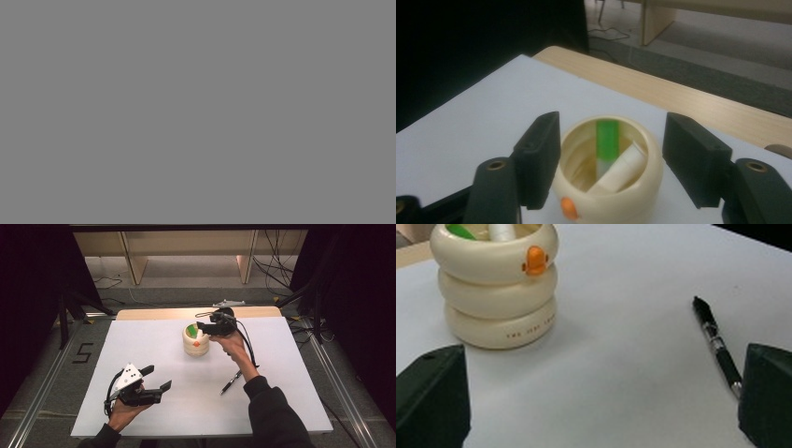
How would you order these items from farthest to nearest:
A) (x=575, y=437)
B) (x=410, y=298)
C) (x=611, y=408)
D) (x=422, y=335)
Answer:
(x=410, y=298), (x=422, y=335), (x=611, y=408), (x=575, y=437)

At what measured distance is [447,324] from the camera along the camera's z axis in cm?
32.2

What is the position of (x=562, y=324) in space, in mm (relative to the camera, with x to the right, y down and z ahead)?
(-32, -12, 359)

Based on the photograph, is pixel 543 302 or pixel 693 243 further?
pixel 693 243

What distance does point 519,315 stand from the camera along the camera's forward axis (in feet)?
0.979

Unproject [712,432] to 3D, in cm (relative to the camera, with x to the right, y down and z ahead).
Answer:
(8.6, 7.0, 27.0)

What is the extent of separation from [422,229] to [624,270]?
5.496 feet

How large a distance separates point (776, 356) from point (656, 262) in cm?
41.8

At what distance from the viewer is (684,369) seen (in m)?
0.321

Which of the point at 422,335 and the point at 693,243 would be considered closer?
the point at 422,335

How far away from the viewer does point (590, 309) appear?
1.265 feet

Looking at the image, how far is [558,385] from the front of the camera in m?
0.294

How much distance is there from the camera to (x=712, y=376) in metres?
0.318

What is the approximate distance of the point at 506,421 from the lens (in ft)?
0.850

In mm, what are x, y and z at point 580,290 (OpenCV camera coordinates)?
(-16, -51, 413)

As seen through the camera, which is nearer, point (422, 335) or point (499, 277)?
point (499, 277)

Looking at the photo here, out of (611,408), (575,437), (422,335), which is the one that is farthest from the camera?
(422,335)

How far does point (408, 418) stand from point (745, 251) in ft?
1.832

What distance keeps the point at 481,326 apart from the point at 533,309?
0.045 metres

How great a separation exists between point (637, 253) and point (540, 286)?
0.800ft

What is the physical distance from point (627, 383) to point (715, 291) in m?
0.199

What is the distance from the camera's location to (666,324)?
1.231 feet

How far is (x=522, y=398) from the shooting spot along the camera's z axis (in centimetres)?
27.8
